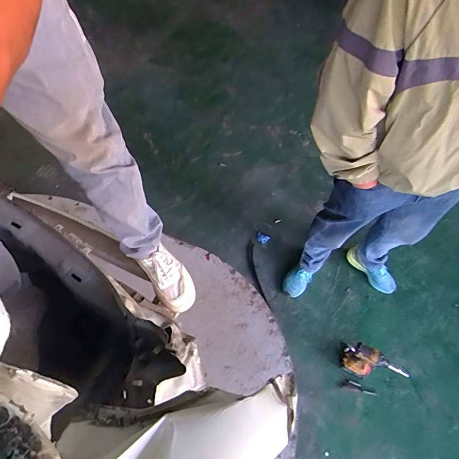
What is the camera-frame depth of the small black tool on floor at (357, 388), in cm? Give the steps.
Edge pixels: (338, 383), (376, 393)
Actual size across the line of sight ≈ 16.6 cm
Size in pixels = √((376 - 338)² + (393 - 383)²) = 39 px
Focal length ≈ 340 px
Depth = focal length × actual size / size in pixels = 340 × 16.6 / 39 = 144.7 cm
